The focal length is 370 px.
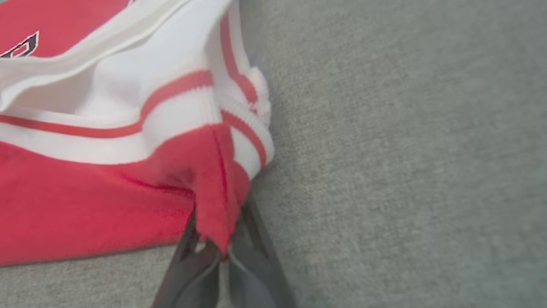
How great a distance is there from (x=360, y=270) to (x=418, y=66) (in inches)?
2.20

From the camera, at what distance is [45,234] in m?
0.125

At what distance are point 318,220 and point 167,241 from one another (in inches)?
1.75

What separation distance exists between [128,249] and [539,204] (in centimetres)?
10.5

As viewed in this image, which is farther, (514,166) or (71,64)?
(71,64)

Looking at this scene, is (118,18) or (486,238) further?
(118,18)

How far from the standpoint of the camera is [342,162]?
0.102 meters

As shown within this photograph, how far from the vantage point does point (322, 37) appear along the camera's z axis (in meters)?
0.122

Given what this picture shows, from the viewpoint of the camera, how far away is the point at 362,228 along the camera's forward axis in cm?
9.4

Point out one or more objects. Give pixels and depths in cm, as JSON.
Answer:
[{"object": "garment", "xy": [54, 200], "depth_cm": 13.1}]

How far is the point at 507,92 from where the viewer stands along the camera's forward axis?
9.5 centimetres

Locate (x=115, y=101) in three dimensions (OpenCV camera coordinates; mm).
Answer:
(-59, -19, 132)

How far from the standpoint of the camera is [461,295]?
3.24 inches

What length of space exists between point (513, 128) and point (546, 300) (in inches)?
1.43

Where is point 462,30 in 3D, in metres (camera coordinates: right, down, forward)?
(0.050, -0.033, 0.106)

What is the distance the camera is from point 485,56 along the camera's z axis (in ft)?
0.330

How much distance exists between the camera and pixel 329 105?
4.34 inches

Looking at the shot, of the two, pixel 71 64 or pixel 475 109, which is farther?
pixel 71 64
